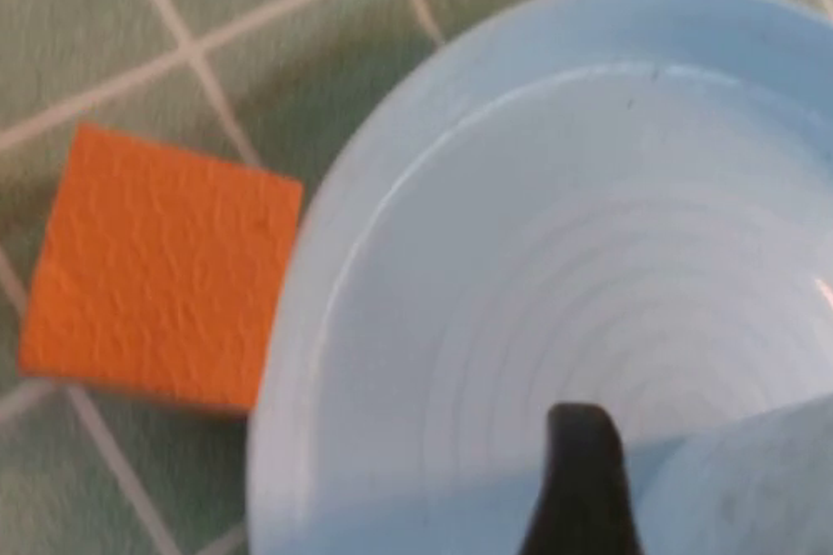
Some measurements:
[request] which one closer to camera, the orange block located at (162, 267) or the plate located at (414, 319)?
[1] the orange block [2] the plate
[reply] 1
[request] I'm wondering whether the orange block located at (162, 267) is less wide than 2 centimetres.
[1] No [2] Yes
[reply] 1
